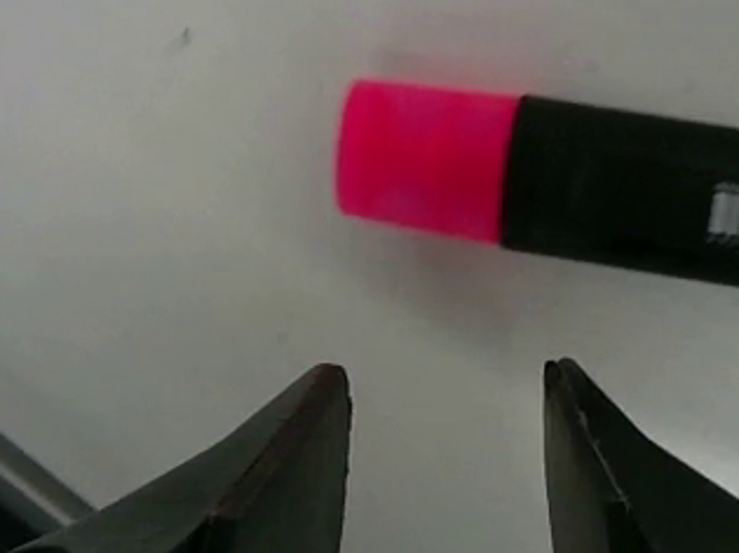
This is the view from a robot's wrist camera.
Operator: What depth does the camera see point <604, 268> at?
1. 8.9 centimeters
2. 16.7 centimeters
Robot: 2
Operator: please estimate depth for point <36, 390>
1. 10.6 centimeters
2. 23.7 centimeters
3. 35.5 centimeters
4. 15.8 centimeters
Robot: 2
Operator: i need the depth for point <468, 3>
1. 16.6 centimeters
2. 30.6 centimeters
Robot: 1
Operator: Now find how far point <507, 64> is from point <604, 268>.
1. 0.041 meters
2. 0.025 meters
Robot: 1
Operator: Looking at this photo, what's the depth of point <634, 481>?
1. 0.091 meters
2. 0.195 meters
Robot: 1
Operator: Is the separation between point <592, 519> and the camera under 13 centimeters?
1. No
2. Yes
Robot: 2
